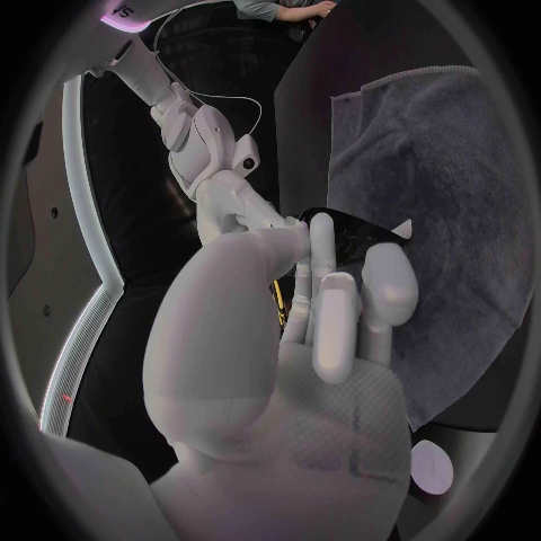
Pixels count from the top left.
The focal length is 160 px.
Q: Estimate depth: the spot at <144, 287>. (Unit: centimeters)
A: About 115.2 cm.
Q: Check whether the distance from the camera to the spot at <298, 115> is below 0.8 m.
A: Yes.
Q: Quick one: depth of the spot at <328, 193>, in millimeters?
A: About 275 mm.
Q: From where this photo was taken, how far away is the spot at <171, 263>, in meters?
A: About 1.199 m.
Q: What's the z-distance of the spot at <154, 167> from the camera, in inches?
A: About 32.5 in.
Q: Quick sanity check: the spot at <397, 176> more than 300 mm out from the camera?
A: No.
